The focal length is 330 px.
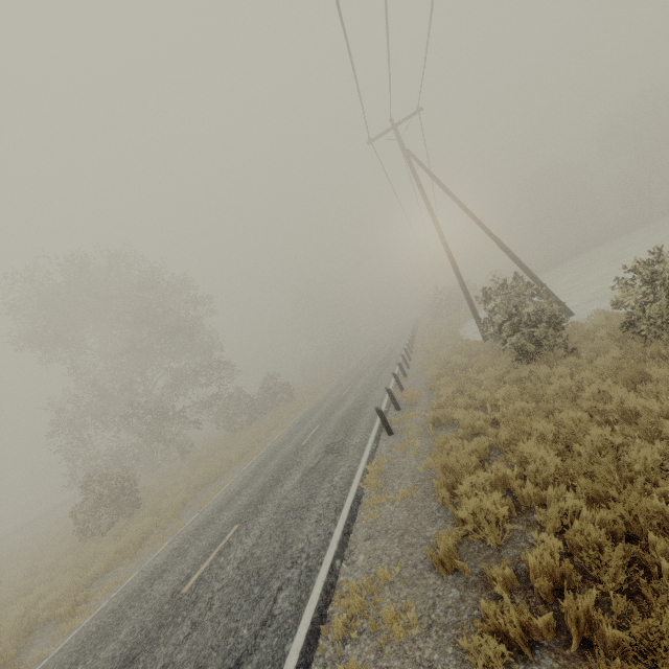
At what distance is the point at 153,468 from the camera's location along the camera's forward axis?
30531 millimetres

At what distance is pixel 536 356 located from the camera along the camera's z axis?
32.7 ft

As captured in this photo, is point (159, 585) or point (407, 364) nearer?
point (159, 585)

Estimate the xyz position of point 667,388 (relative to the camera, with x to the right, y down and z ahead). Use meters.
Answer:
(5.81, 0.94, 5.84)

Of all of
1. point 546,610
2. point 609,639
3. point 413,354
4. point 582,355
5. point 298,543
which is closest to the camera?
point 609,639

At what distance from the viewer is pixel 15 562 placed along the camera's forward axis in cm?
1956

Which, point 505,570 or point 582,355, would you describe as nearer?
point 505,570

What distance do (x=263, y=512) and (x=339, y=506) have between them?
2719 millimetres

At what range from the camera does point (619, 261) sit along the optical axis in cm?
2395

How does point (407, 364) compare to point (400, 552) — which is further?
point (407, 364)

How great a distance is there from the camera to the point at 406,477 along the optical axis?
802 cm

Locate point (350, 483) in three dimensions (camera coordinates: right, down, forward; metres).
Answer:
(0.42, 3.89, 8.73)

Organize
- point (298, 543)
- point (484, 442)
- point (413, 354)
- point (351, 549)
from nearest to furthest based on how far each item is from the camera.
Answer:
point (351, 549), point (298, 543), point (484, 442), point (413, 354)

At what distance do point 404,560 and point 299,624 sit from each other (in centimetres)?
183

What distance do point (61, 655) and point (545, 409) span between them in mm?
12156

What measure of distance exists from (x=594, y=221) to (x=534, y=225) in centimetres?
861

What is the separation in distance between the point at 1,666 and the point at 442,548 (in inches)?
484

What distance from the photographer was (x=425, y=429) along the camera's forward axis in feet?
33.7

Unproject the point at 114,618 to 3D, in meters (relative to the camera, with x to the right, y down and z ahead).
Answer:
(-5.07, 6.54, 7.71)

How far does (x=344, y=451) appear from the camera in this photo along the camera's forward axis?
11242mm
